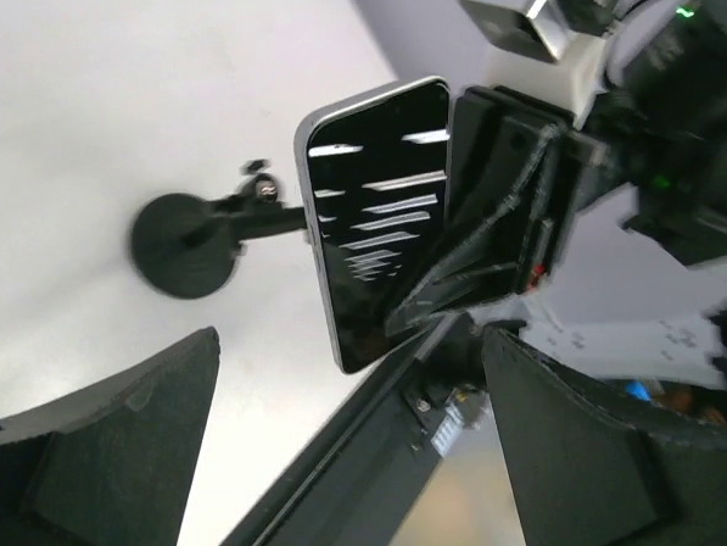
**Question:** What depth would a depth sensor at the camera report for the point at (x=34, y=503)? Reply in plain English.
**Answer:** That's 2.5 inches.

**Question:** Which one's further back, the point at (x=353, y=184) or the point at (x=45, y=316)? Reply in plain English.
**Answer:** That's the point at (x=45, y=316).

**Question:** Please tell me the depth of the point at (x=127, y=44) as seen from the camera. Reply in plain English.
**Answer:** Somewhere near 19.9 inches.

**Question:** Distance of the point at (x=575, y=29) from the lens? Reply in plain English.
**Answer:** 7.7 inches.

**Question:** Based on this photo, what's the distance between the point at (x=34, y=503) and the point at (x=143, y=506)? Reply in plain English.
**Answer:** Close to 1.4 inches.

**Question:** Based on this photo, what's the distance between the point at (x=575, y=29) and the point at (x=305, y=497)? Reply in plain English.
**Answer:** About 19.5 inches.

**Question:** Can you tell me whether the point at (x=305, y=497) or the point at (x=143, y=506) is closer to the camera? Reply in plain English.
**Answer:** The point at (x=143, y=506) is closer to the camera.

